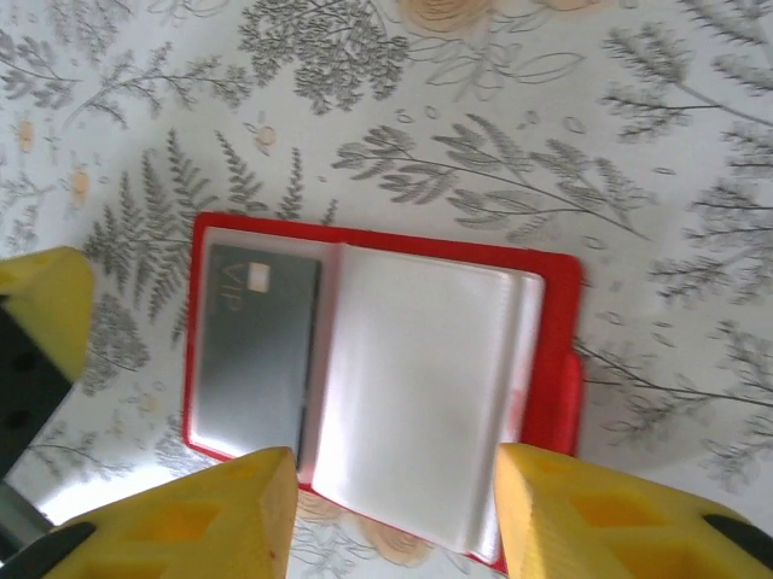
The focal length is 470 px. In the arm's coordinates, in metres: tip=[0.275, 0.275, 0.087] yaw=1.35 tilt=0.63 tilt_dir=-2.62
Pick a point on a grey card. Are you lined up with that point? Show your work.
Grey card: pixel (256, 348)
Going straight down, the gripper lands at: (486, 396)
Error right in the image ≈ -0.092 m
Error up in the image ≈ 0.014 m
Image right, in the arm's axes = (cos(yaw), sin(yaw)) = (cos(1.35), sin(1.35)) = (0.219, 0.976)
Image up, in the arm's axes = (-sin(yaw), cos(yaw)) = (-0.976, 0.219)
Move = error right × image right + error up × image up = -0.092 × (0.219, 0.976) + 0.014 × (-0.976, 0.219) = (-0.034, -0.087) m
Goal = tip + move = (0.275, 0.275) + (-0.034, -0.087) = (0.241, 0.188) m
Length of the move = √((-0.034)² + (-0.087)²) = 0.093 m
Lined up (within 0.02 m)? 0.093 ≥ 0.02, so no
